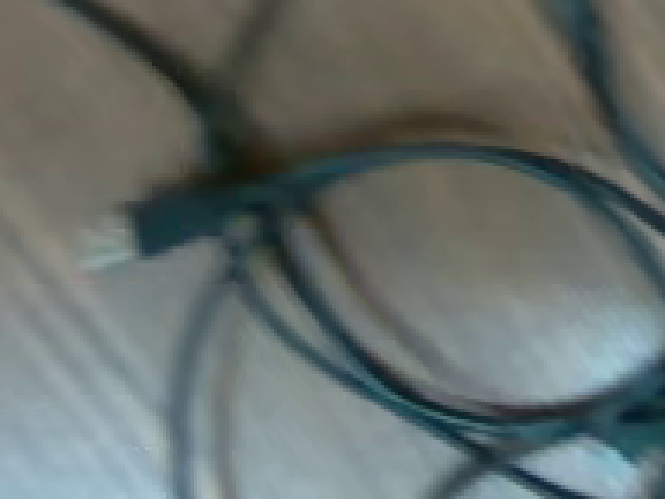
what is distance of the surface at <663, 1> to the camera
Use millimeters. That's 288 mm.
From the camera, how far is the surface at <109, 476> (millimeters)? Somewhere near 328 mm.
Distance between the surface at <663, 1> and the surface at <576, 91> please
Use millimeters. Somewhere around 33 mm.
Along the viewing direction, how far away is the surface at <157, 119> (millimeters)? Somewhere near 317 mm.
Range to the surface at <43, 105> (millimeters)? Approximately 323 mm.
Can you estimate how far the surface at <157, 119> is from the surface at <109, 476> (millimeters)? ~99 mm
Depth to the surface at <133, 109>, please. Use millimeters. About 318 mm from the camera.
